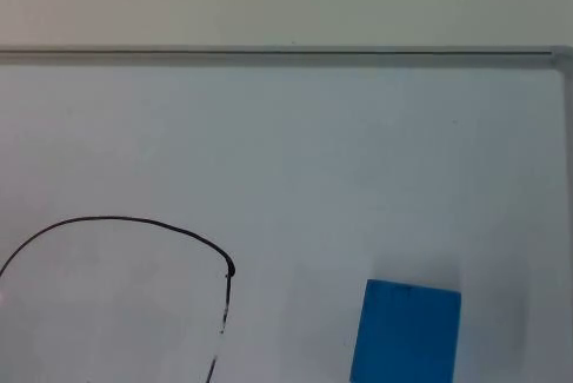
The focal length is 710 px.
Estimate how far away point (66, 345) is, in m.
0.431
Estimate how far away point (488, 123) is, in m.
0.461
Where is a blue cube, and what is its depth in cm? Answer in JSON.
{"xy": [406, 342], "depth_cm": 35.4}
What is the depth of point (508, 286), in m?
0.412
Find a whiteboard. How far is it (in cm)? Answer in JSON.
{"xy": [338, 173], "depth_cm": 45.8}
